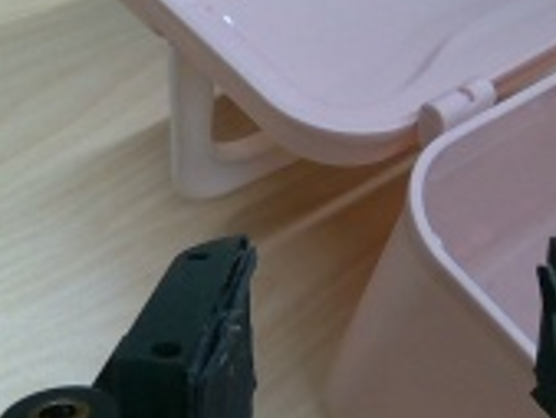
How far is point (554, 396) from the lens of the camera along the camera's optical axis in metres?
0.088

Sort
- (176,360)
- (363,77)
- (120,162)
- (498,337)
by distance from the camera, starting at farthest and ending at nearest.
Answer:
(120,162)
(363,77)
(498,337)
(176,360)

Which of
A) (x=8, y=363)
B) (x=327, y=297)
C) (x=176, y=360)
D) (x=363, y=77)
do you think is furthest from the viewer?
(x=327, y=297)

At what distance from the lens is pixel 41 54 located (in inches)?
13.27

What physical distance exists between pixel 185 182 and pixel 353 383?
100mm

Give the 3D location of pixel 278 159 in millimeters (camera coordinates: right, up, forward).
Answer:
(1, 19, 291)

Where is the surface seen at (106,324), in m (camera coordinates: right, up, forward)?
(-0.062, -0.043, 0.267)

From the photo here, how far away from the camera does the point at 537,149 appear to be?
22.9cm

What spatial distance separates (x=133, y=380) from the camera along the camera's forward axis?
0.075 m

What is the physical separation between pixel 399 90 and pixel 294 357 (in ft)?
0.364

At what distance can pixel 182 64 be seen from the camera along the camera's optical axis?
22.6 cm

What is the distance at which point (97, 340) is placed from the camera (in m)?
0.262

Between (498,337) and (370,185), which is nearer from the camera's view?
(498,337)

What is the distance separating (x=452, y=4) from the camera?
0.254m

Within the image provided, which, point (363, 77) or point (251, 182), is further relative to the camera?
point (251, 182)

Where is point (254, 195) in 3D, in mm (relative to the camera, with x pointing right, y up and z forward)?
(-9, 5, 309)

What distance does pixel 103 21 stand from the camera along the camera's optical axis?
35.5 centimetres

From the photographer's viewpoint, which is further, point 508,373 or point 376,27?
point 376,27

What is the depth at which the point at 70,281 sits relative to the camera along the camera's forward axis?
27.4 cm

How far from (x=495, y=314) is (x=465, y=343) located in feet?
0.056

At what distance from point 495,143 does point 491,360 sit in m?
0.067

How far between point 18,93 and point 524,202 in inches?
8.64
